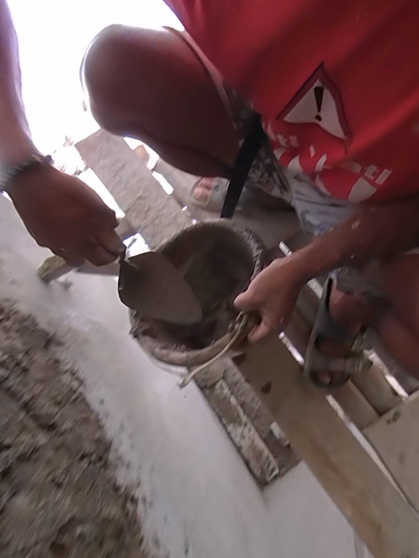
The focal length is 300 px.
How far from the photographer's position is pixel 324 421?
0.599 m

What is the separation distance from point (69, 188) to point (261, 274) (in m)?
0.240

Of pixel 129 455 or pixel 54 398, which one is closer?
pixel 54 398

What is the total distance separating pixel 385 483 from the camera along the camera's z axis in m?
0.597

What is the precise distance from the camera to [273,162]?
1.457ft

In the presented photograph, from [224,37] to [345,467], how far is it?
719 mm

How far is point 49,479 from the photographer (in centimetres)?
37.8

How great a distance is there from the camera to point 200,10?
0.223 metres

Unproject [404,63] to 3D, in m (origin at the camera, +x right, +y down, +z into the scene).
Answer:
(0.112, -0.124, 0.170)

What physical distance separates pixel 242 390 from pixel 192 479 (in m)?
1.705

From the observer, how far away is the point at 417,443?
595mm

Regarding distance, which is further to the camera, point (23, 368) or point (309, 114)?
point (23, 368)

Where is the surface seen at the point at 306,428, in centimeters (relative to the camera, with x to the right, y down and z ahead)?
(19.2, 29.8, 59.2)

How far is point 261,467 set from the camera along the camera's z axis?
7.928 ft

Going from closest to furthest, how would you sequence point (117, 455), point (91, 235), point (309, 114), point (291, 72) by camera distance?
point (291, 72) → point (309, 114) → point (91, 235) → point (117, 455)

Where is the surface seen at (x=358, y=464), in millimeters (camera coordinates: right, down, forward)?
(300, 373, 599)

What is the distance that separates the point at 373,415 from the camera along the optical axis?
619 millimetres

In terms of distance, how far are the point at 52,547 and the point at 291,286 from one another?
1.290 feet

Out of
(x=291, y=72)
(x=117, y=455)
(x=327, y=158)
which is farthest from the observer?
(x=117, y=455)

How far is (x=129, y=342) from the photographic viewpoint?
1.228 meters

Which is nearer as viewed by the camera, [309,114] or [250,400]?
[309,114]

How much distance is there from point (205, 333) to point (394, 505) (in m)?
0.514

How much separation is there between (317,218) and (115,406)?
1.989ft
